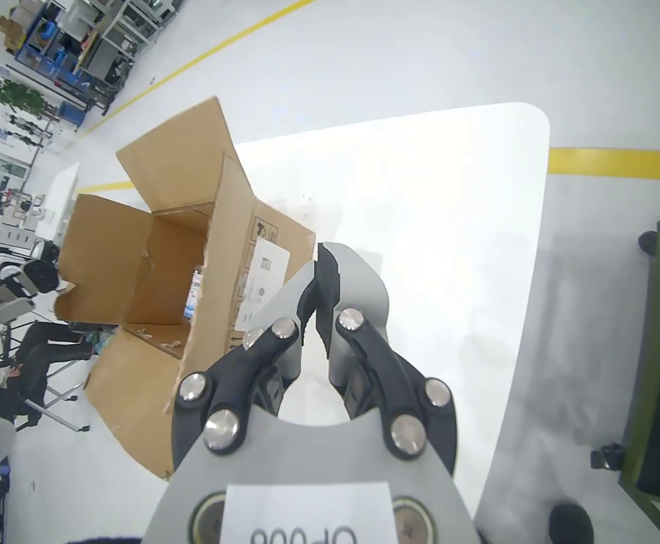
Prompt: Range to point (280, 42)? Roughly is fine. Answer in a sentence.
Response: Looking through the camera, point (280, 42) is about 68 in away.

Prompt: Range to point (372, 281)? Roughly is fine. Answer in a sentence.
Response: Looking through the camera, point (372, 281) is about 4 in away.

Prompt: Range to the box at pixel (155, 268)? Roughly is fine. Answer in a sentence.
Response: Looking through the camera, the box at pixel (155, 268) is about 20 in away.

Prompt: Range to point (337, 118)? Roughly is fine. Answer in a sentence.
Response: Looking through the camera, point (337, 118) is about 51 in away.

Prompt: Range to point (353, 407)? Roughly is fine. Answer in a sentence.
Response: Looking through the camera, point (353, 407) is about 3 in away.

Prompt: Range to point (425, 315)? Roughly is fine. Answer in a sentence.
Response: Looking through the camera, point (425, 315) is about 13 in away.

